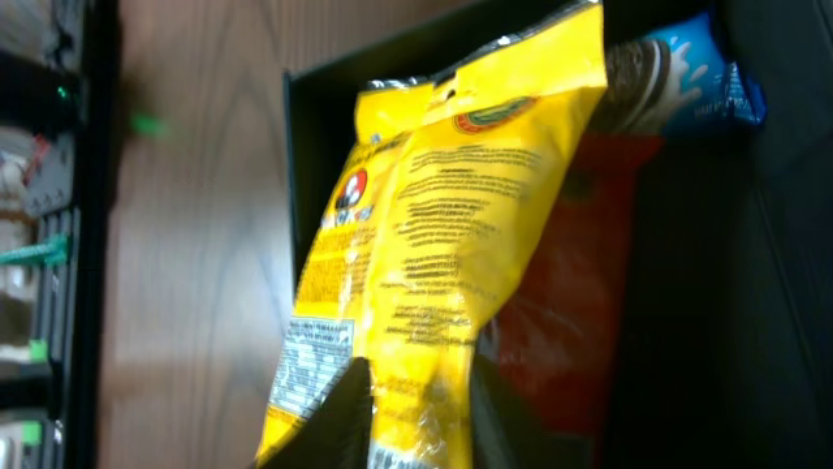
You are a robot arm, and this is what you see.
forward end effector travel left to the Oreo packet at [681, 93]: 89 mm
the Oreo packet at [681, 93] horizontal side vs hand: Right
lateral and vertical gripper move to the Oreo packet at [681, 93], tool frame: Right by 98 mm and up by 54 mm
